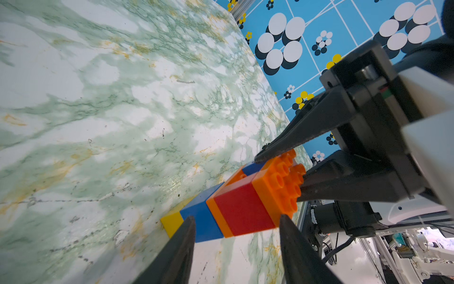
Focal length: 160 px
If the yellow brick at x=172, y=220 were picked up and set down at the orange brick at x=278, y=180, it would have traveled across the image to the right.
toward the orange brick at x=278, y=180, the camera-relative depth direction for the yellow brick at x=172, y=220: closer
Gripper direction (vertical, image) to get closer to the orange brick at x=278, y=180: up.
